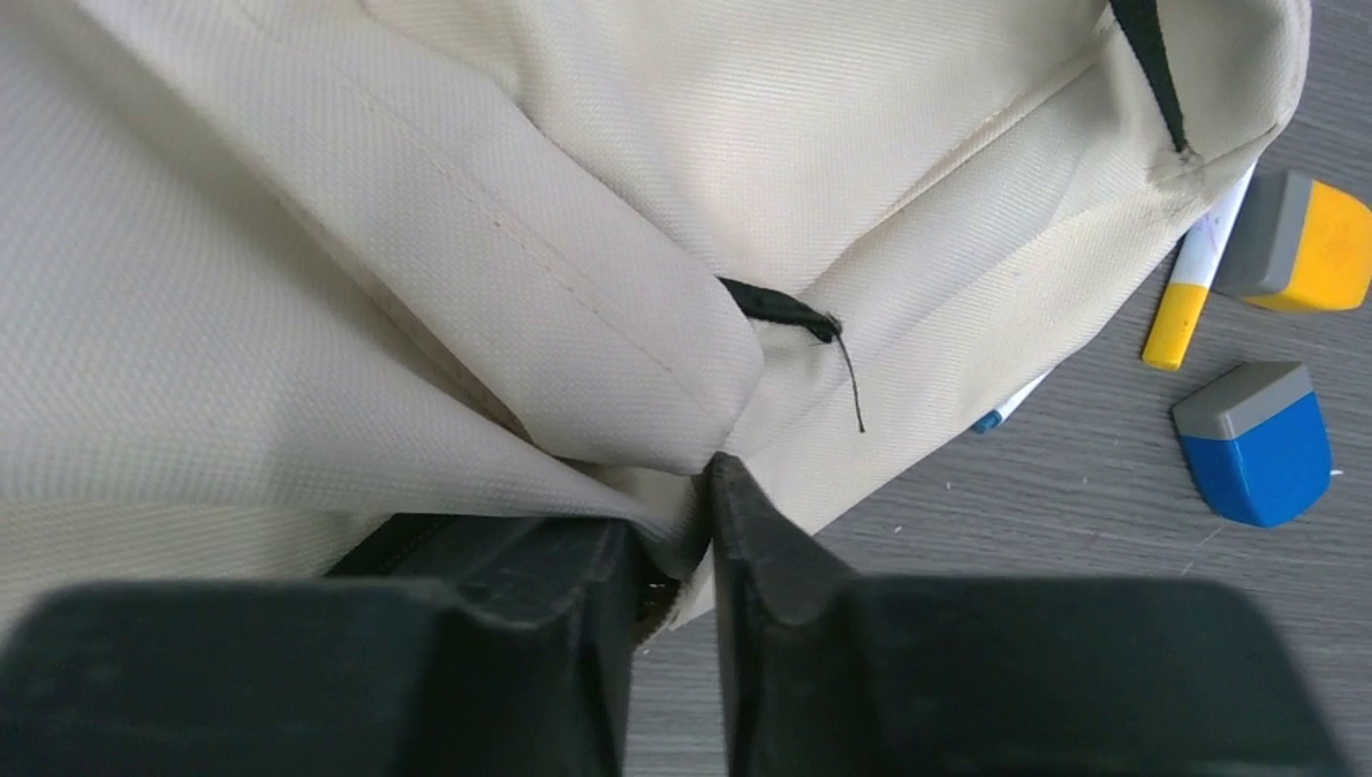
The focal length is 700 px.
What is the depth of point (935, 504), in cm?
24.1
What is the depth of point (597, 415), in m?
0.107
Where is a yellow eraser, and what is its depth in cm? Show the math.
Position in the image: (1298, 254)
Edges: (1282, 310), (1327, 187)
Size in the image = √((1327 - 1282)² + (310 - 187)²) = 131 px
True size ≈ 4.4 cm
Distance = focal length × true size / size in the image = 700 × 4.4 / 131 = 23.5 cm
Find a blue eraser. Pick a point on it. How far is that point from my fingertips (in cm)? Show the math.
Where the fingertips would meet: at (675, 470), depth ≈ 14.9 cm
Blue eraser: at (1249, 421), depth ≈ 24.4 cm
Forward = object depth - fingertip depth = 24.4 - 14.9 = 9.5 cm
Right of the fingertips ≈ 20.1 cm
Down from the fingertips ≈ -0.6 cm
Total distance = √(forward² + right² + down²) = √(9.5² + 20.1² + (-0.6)²) = 22.2 cm
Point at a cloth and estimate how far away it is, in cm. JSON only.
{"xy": [384, 217], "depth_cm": 10.3}
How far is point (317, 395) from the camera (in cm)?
8.2
